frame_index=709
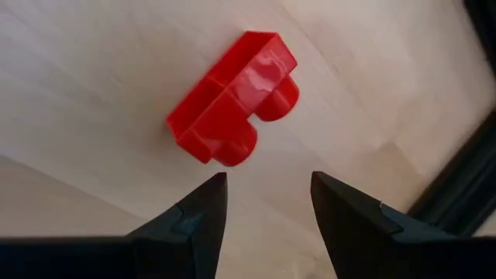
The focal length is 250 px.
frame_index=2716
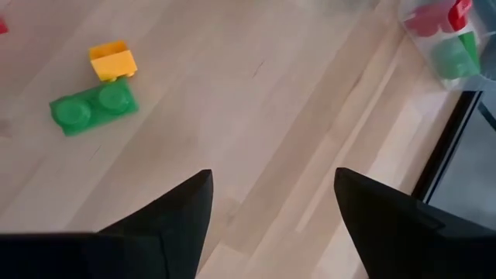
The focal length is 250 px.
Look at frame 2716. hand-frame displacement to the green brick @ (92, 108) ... Left by 13.7 cm; up by 0.6 cm; forward by 10.8 cm.
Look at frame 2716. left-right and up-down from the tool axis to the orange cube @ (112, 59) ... Left by 12.1 cm; up by 4.4 cm.
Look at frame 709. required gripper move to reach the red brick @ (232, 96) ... Left by 1.5 cm; up by 3.4 cm; forward by 1.7 cm.
